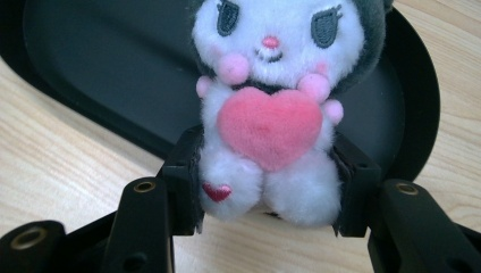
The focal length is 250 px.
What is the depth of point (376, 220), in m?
0.070
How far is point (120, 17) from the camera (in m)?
0.179
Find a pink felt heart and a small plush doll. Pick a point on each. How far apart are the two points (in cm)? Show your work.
Pink felt heart: pixel (269, 125), depth ≈ 6.2 cm
Small plush doll: pixel (286, 51), depth ≈ 6.5 cm
Difference in the image plane ≈ 2.0 cm
Depth difference = 6.5 − 6.2 = 0.3 cm
Straight-line distance = √(difference in the image plane² + depth difference²) = √(2.0² + 0.3²) = 2.0 cm
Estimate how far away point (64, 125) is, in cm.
17.0
